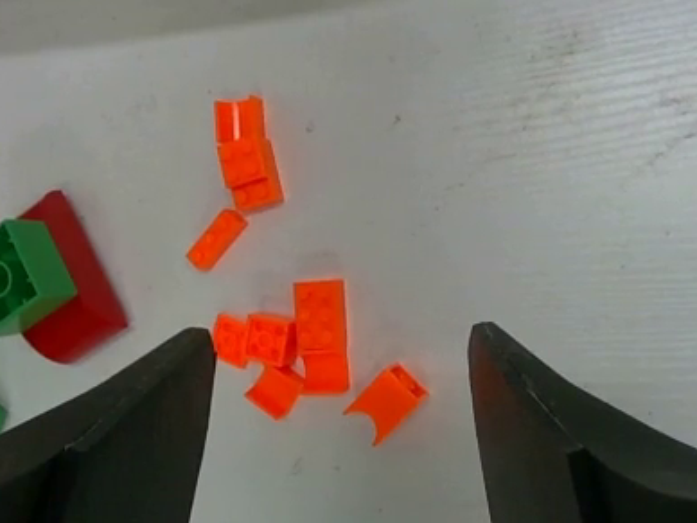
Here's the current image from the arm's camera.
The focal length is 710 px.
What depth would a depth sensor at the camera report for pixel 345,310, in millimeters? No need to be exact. roughly 255 mm
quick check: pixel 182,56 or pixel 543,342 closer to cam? pixel 543,342
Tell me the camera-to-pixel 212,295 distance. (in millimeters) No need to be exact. roughly 272 mm
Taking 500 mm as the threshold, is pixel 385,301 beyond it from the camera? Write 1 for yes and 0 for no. 0
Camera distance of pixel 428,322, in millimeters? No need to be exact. roughly 246 mm
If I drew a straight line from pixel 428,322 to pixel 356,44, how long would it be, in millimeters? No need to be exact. roughly 102 mm
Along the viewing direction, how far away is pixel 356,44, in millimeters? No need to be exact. roughly 253 mm
